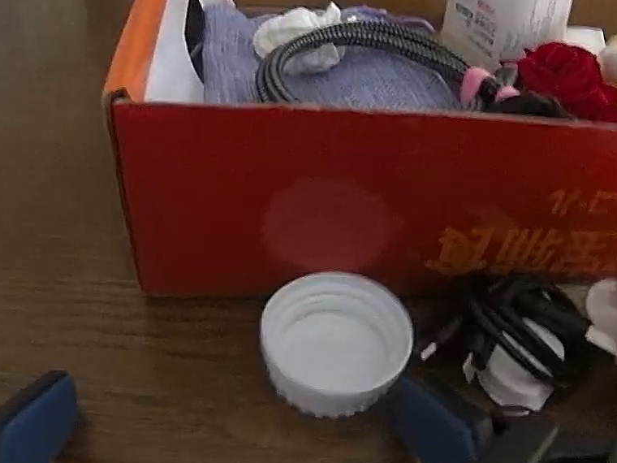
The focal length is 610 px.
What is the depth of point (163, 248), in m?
0.171
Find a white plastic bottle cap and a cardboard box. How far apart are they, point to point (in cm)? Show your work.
White plastic bottle cap: pixel (334, 335), depth ~ 16.1 cm
Cardboard box: pixel (240, 199), depth ~ 15.7 cm
Gap across the image ~ 4.4 cm
Depth gap = 16.1 - 15.7 = 0.4 cm
Total distance = sqrt(gap across the image**2 + depth gap**2) = sqrt(4.4**2 + 0.4**2) = 4.4 cm
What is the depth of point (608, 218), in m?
0.158
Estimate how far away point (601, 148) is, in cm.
13.9
